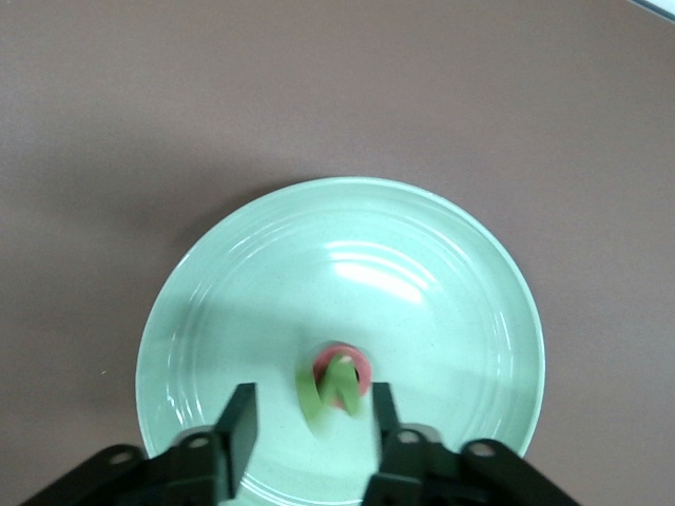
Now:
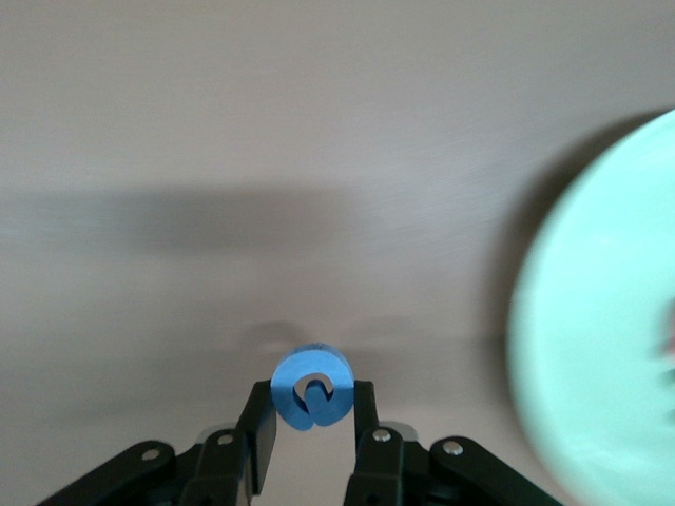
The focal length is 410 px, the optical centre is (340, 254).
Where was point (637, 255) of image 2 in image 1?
[302, 295]
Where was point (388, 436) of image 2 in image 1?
on the gripper
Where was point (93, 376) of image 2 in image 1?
out of view
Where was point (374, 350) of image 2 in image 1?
[31, 300]
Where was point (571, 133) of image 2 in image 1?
[279, 168]
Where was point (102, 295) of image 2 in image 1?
out of view
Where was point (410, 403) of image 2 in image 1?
[51, 362]
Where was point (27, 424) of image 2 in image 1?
out of view
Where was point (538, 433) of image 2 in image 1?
[148, 423]
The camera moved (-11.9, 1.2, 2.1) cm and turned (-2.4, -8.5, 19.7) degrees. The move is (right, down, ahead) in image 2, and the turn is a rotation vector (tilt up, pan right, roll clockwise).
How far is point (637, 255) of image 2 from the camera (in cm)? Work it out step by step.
Same point in image 1: (302, 295)
Lens distortion: small
Corrected for the turn = (302, 295) rotated by (2.4, 8.5, -19.7) degrees = (375, 278)
Parallax in x = 375 - 637 = -262 px
Pixels from centre = 375 - 340 = 35 px
Depth = (focal length * move right - pixels from centre * move ahead) / parallax = (410 * (-11.9) - 35 * 2.1) / (-262) = (-4879 - 73.5) / (-262) = -4952.5 / (-262) = 18.9 cm
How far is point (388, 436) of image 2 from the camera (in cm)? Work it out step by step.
Same point in image 1: it moves with the camera, so can't triangulate
Depth ≈ 11.5 cm
